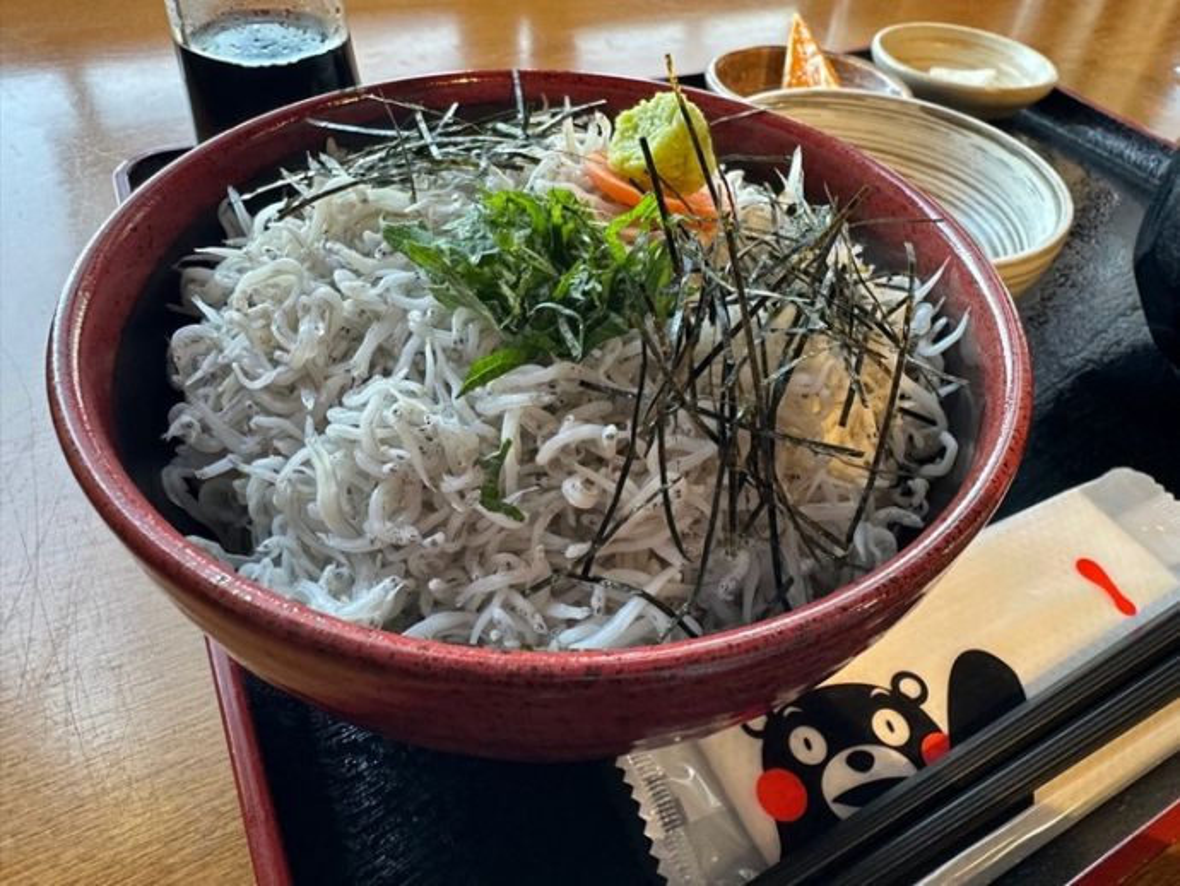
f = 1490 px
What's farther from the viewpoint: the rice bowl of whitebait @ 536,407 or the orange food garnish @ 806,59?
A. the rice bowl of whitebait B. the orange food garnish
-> B
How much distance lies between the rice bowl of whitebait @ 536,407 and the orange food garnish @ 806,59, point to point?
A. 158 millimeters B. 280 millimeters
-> B
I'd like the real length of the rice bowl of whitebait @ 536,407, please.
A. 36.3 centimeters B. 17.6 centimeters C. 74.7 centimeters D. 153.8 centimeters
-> B
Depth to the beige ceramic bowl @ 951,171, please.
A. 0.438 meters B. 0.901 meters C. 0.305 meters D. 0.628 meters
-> A
